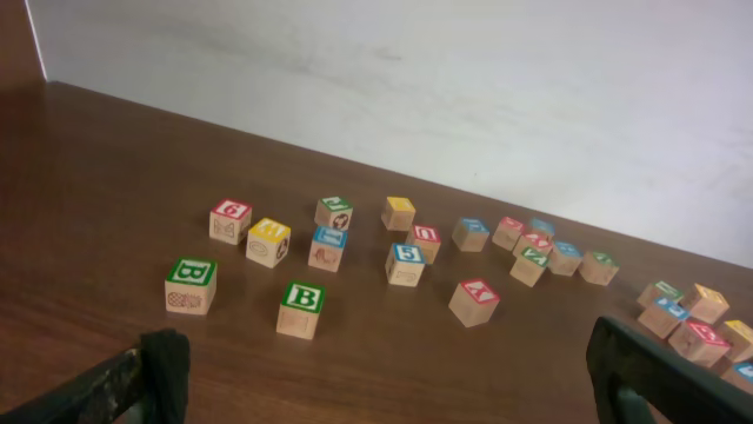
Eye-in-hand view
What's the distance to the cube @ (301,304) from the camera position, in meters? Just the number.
0.29
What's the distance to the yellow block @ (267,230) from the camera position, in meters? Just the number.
0.36
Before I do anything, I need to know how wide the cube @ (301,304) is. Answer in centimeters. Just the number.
3
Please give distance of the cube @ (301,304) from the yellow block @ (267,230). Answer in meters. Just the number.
0.10
